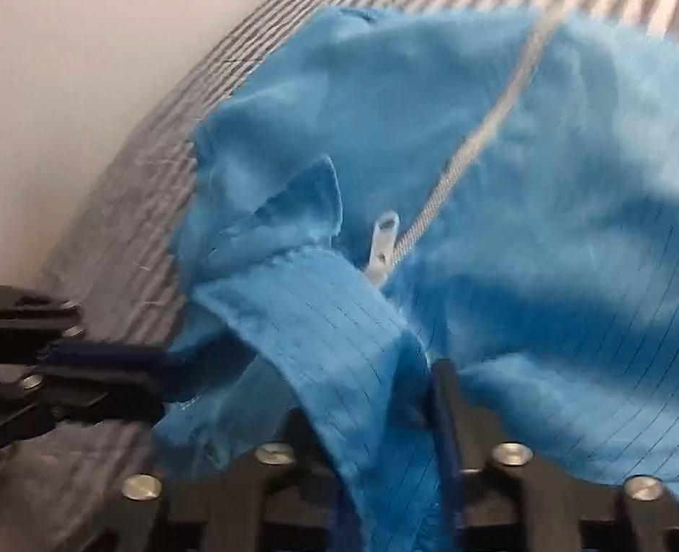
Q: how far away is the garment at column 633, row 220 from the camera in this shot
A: 114 millimetres
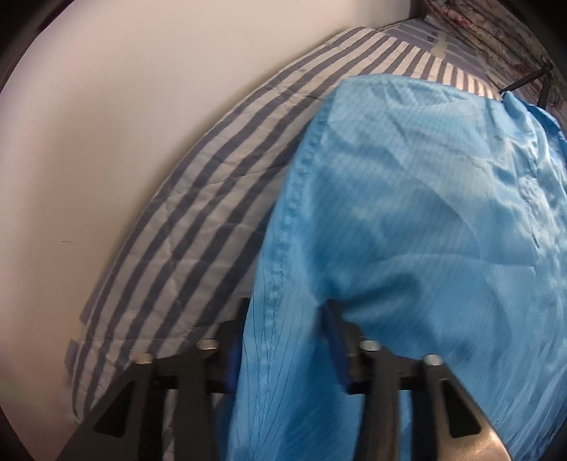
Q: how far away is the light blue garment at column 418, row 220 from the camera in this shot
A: 109 millimetres
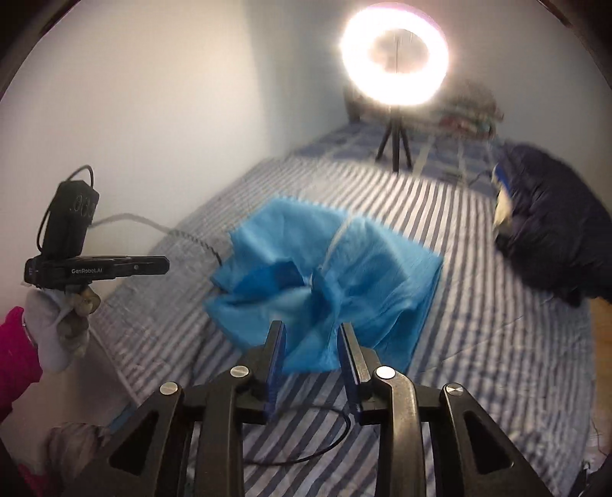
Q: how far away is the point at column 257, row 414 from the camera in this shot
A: 64 millimetres
